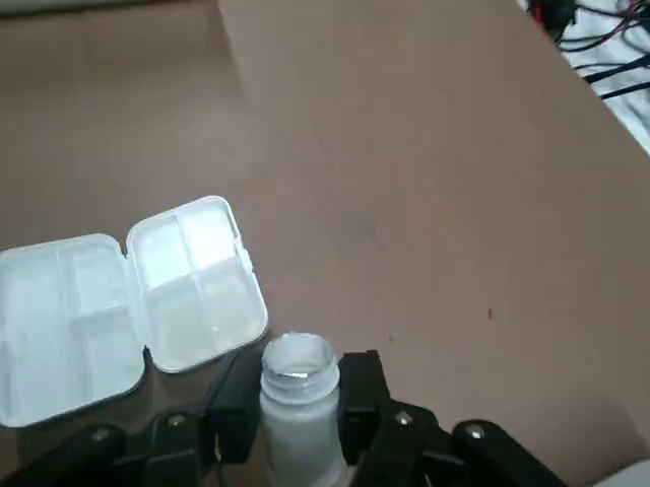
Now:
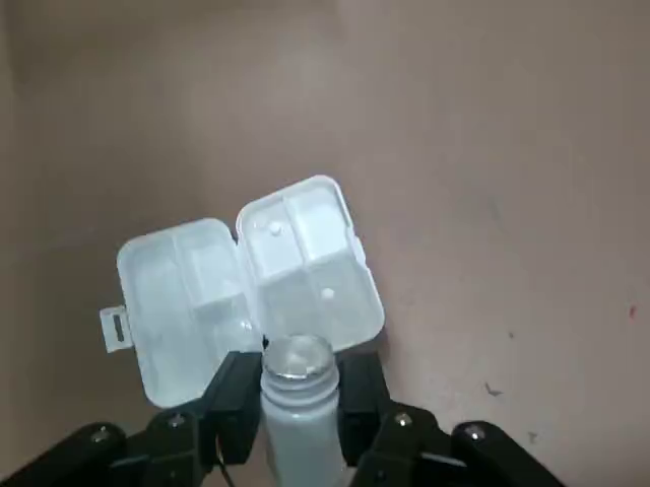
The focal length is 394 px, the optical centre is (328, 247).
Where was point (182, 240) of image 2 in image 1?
[65, 253]
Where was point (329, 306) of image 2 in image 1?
[215, 313]
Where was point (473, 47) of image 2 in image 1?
[350, 109]
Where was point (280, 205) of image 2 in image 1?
[172, 222]
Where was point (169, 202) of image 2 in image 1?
[58, 223]
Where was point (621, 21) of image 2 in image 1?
[456, 101]
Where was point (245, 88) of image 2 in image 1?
[149, 129]
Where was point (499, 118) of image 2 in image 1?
[372, 161]
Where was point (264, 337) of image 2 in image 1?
[145, 347]
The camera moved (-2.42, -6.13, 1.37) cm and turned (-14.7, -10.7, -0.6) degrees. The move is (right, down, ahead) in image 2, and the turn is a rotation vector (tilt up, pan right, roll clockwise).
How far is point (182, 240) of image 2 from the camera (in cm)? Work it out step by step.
Same point in image 1: (65, 253)
Lens distortion: small
Corrected for the turn = (65, 253) rotated by (14.7, 10.7, 0.6) degrees = (156, 152)
Shift in y = 152 − 240 = -88 px
Pixels from centre = 152 − 247 = -95 px
Depth = (focal length × move down − pixels from centre × move ahead) ÷ shift = (394 × (-6.13) − (-95) × 1.37) ÷ (-88) = (-2415.22 − (-130.15)) ÷ (-88) = -2285.07 ÷ (-88) = 26.0 cm
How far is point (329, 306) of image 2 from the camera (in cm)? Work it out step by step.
Same point in image 1: (215, 313)
Lens distortion: small
Corrected for the turn = (215, 313) rotated by (14.7, 10.7, 0.6) degrees = (292, 210)
Shift in y = 210 − 306 = -96 px
Pixels from centre = 210 − 247 = -37 px
Depth = (focal length × move down − pixels from centre × move ahead) ÷ shift = (394 × (-6.13) − (-37) × 1.37) ÷ (-96) = (-2415.22 − (-50.69)) ÷ (-96) = -2364.53 ÷ (-96) = 24.6 cm
